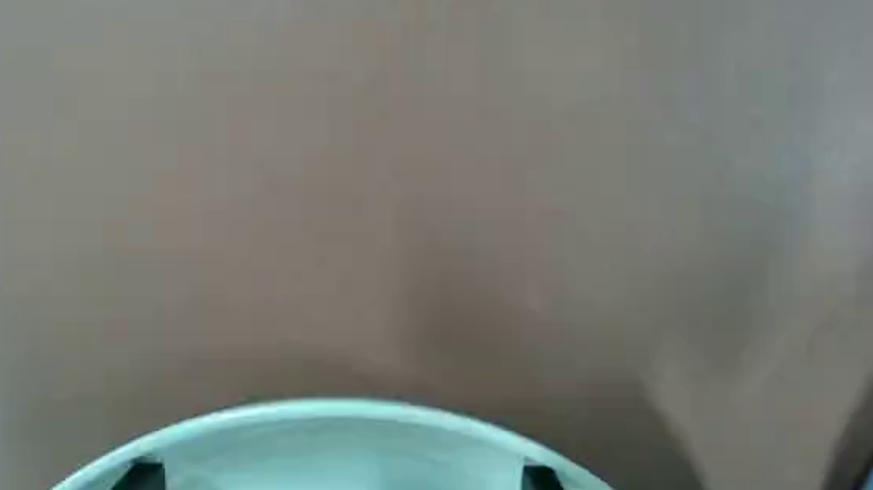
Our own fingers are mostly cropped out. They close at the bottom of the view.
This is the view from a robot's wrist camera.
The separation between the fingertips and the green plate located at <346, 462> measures 0.7 centimeters.
